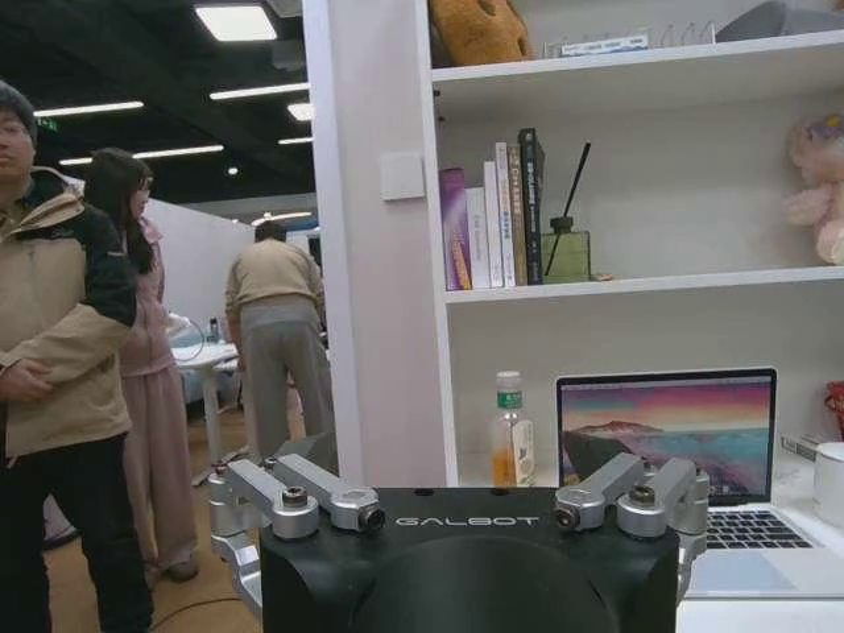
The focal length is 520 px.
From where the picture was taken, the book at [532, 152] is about eighty-five centimetres away.
